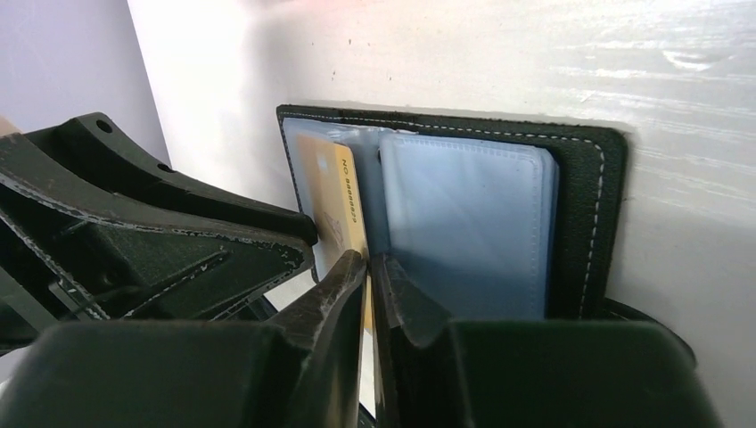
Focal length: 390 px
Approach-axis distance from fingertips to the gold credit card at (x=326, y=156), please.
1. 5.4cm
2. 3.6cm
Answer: 2
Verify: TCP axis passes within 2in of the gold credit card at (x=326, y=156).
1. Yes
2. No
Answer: 1
